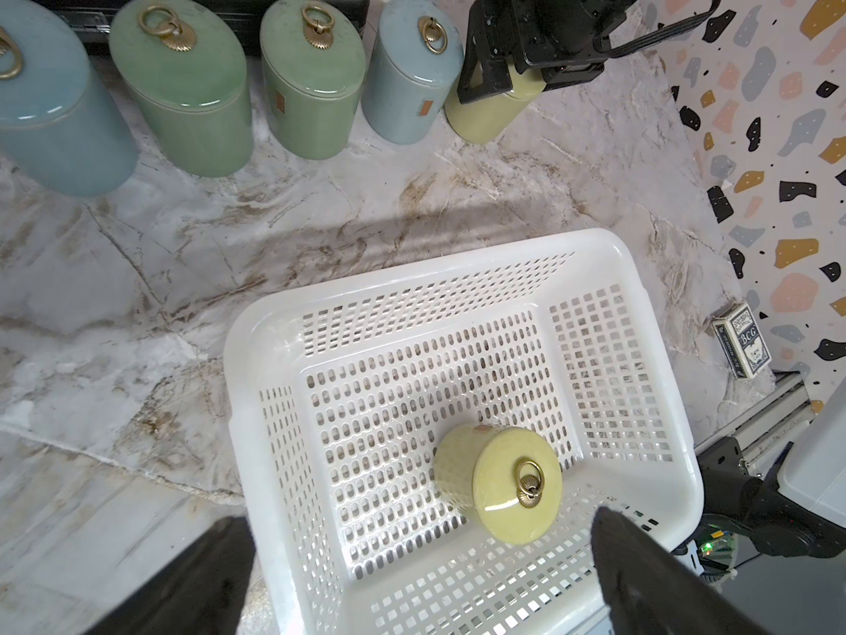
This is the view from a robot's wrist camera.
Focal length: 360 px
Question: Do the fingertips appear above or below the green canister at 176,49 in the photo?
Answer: The fingertips appear below the green canister at 176,49 in the photo.

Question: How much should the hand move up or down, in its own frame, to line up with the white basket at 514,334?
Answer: Move the gripper 9.5 cm down.

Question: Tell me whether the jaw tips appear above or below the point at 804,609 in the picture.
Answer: The jaw tips appear above the point at 804,609 in the picture.

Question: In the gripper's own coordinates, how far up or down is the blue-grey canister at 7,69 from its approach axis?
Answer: It's 12.0 cm up in the gripper's frame.

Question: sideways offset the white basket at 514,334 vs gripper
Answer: Something like 10.3 cm right.

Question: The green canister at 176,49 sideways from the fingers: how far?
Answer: It's 15.8 cm left.

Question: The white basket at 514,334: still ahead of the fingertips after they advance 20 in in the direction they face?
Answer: no

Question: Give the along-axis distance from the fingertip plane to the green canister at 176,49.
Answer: The green canister at 176,49: 21.8 cm.

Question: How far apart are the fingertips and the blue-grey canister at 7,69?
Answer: About 31.1 cm from the blue-grey canister at 7,69.

